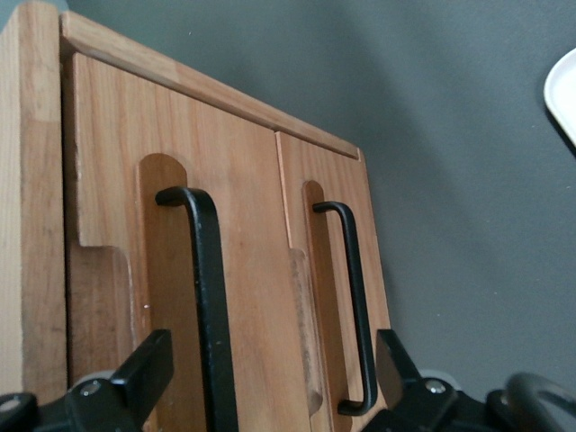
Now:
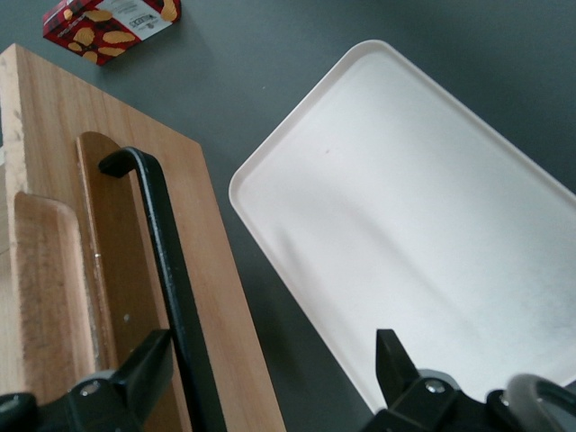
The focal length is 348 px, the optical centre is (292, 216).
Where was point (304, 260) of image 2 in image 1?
out of view
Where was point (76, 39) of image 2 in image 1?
out of view
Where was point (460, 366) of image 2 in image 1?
out of view
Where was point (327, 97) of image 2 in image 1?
out of view
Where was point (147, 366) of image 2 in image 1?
on the gripper
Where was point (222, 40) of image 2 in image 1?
out of view
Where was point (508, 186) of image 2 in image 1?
out of view
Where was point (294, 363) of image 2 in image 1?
out of view
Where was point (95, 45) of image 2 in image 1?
out of view
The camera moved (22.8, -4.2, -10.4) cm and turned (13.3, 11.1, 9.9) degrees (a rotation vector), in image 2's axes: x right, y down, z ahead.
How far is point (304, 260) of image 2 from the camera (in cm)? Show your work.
Same point in image 1: out of view, so can't triangulate
Estimated depth ≈ 40.6 cm
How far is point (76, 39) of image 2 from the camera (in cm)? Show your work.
Same point in image 1: out of view, so can't triangulate
Estimated depth ≈ 56.4 cm
